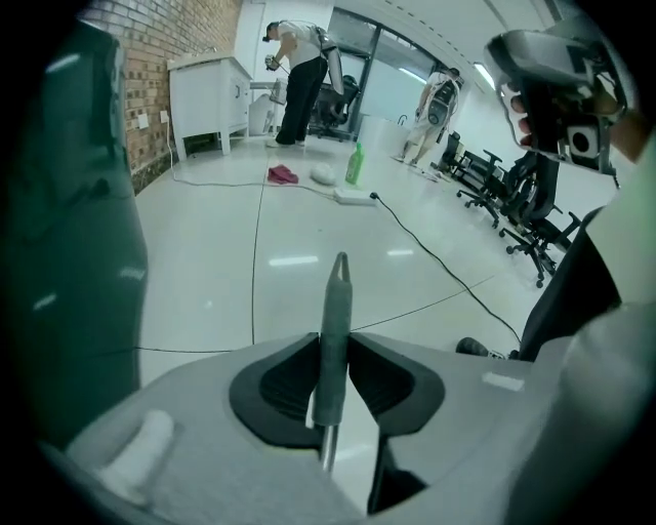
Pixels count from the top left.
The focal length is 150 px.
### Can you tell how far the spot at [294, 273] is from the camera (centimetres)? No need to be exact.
Estimated at 38 cm.

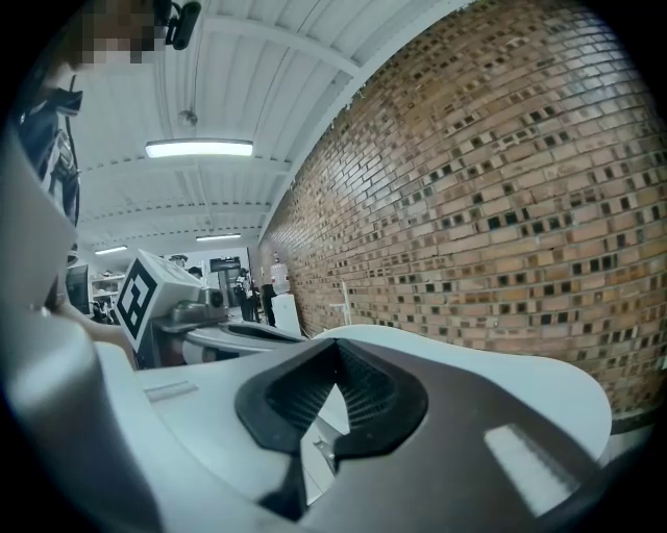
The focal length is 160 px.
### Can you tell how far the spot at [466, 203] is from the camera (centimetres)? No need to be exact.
Estimated at 56 cm.

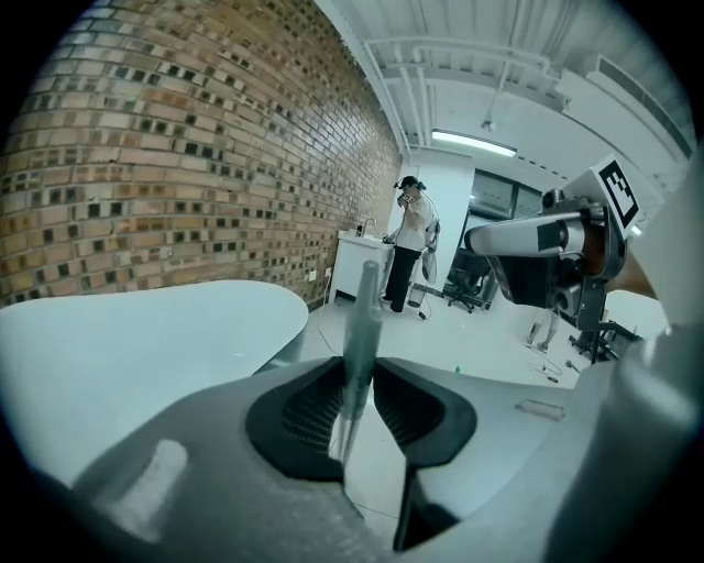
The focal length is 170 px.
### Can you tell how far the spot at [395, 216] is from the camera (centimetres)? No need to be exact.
Estimated at 304 cm.

